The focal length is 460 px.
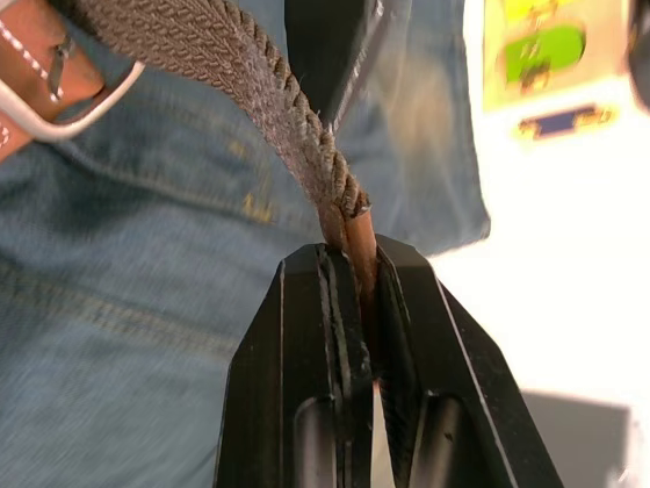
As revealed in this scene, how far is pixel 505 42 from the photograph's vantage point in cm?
56.8

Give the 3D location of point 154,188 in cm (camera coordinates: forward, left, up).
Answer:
(20.3, 7.7, 2.5)

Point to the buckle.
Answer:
(52, 83)

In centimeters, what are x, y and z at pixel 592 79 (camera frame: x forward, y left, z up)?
(50.2, -29.5, 18.1)

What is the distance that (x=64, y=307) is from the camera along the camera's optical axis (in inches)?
7.05

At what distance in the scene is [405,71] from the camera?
40.4 centimetres

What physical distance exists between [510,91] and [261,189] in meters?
0.427

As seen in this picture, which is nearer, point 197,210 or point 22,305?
point 22,305

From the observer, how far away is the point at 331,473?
61 millimetres

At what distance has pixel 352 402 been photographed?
2.50 inches

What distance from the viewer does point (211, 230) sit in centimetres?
23.2

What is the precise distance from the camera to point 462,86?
1.611 feet

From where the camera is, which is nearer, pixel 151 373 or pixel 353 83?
pixel 353 83

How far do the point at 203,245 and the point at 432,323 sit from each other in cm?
17.9

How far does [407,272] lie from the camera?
0.075 meters
